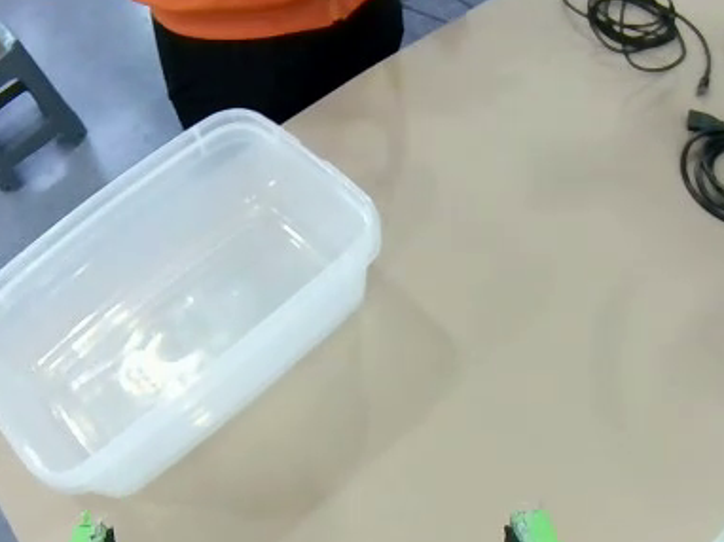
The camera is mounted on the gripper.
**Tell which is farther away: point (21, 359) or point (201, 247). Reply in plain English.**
Point (201, 247) is the farther one.

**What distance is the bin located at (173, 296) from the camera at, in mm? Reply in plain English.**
Looks like 630 millimeters.

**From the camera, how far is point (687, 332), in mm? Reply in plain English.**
Roughly 580 millimeters.

